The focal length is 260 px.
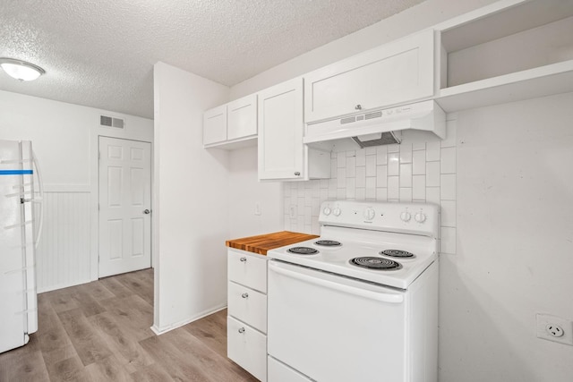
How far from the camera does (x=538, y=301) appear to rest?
132 cm

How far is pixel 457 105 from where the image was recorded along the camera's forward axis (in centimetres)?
144

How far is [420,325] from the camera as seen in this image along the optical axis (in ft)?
4.07

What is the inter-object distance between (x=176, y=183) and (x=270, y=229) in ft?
3.32

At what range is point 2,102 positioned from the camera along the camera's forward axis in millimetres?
3098

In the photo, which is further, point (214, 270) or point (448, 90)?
point (214, 270)

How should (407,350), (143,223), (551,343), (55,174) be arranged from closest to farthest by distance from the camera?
(407,350) → (551,343) → (55,174) → (143,223)

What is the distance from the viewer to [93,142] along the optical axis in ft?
12.3

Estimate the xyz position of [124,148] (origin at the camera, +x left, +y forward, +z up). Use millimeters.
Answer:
(2510, 4047, 650)

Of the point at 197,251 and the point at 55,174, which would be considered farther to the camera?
the point at 55,174

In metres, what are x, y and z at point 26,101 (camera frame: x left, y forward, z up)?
(3.22, 3.25, 1.11)

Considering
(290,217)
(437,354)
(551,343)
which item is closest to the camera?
(551,343)

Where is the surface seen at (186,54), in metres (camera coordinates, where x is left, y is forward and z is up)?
(0.88, 2.30, 1.20)

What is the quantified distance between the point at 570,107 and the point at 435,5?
938 mm

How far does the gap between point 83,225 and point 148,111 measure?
1.87m

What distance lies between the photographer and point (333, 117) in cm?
170

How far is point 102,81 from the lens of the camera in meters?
2.88

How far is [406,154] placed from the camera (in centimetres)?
173

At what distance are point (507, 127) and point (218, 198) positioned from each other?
2495 millimetres

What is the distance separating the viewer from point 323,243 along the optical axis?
5.96ft

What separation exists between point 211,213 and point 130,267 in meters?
2.29

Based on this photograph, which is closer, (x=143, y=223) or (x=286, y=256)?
(x=286, y=256)

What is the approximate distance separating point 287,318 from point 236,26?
79.4 inches
